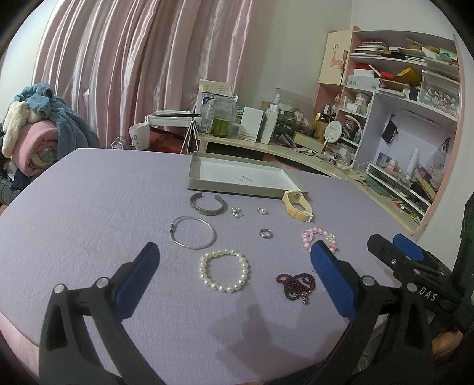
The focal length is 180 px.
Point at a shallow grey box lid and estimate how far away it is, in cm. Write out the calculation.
Position in the image: (216, 173)
Opposite edges: (189, 170), (298, 181)
Size in the image = √((298 − 189)² + (181 − 170)²) = 110 px
Physical size ≈ 30.8 cm
Depth = focal length × physical size ÷ size in the image = 180 × 30.8 ÷ 110 = 50.4 cm
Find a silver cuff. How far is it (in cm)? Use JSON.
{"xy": [196, 195], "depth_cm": 36.4}
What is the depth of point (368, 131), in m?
0.880
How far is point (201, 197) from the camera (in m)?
0.371
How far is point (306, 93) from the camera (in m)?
1.235
